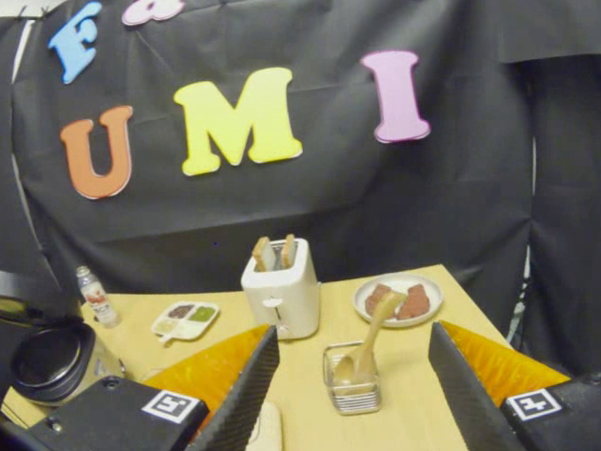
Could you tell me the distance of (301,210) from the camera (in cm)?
88.6

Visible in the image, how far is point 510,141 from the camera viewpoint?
2.565 ft

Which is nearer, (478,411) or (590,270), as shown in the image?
(478,411)

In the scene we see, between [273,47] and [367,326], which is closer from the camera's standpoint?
[367,326]

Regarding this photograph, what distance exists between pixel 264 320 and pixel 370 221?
480 millimetres

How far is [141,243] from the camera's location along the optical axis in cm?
90.7

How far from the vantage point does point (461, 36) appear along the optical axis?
2.342 ft

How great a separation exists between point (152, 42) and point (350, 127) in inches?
28.60

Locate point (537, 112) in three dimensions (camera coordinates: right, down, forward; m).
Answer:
(0.731, -0.405, 0.685)

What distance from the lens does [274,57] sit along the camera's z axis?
2.599ft

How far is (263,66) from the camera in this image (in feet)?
2.622

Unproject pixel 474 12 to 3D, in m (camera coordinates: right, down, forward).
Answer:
(0.558, -0.832, 0.674)

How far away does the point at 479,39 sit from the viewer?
2.300 feet

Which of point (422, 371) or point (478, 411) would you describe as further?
point (422, 371)

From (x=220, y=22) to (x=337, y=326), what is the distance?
1029 mm

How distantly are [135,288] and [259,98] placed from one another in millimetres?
819

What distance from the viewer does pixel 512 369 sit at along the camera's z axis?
8.0 centimetres
